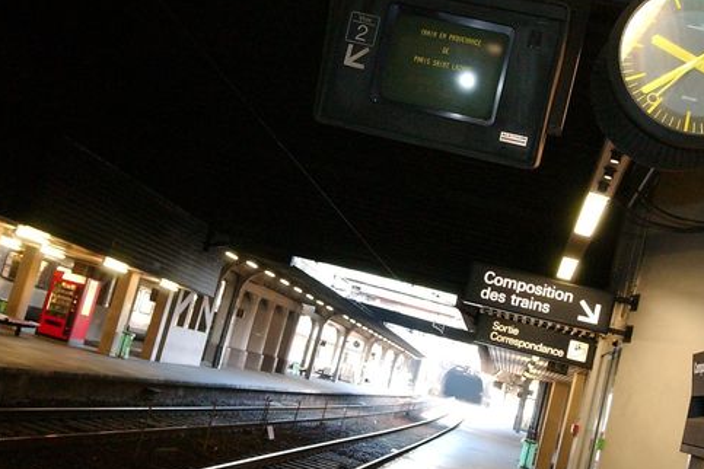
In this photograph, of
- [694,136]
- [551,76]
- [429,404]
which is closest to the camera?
[694,136]

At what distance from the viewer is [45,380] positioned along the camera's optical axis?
46.1ft

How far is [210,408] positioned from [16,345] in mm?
4247

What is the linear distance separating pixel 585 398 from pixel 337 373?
37.0 m

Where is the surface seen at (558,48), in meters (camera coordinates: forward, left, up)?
(3.55, -0.91, 0.81)

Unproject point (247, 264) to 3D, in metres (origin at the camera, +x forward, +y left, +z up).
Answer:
(26.58, 3.40, -0.97)

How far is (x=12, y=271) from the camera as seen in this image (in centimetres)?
2662

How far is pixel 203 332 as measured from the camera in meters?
27.1

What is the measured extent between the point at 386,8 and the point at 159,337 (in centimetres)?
2126

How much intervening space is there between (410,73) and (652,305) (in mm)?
4583

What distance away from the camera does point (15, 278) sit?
25.3 meters

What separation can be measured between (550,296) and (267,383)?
20.7 m

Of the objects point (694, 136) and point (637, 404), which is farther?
point (637, 404)

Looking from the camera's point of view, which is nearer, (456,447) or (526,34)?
(526,34)

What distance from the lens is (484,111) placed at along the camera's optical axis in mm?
3594

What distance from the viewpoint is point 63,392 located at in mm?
14698

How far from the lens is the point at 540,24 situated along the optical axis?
11.7ft

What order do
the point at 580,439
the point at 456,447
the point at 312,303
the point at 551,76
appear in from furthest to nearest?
the point at 312,303 → the point at 456,447 → the point at 580,439 → the point at 551,76

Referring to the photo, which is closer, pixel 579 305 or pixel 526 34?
pixel 526 34

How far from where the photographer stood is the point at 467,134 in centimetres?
358

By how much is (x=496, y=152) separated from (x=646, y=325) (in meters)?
4.49

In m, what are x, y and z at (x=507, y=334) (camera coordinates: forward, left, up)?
(11.20, -2.15, -1.38)

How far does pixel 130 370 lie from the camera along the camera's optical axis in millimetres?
18485
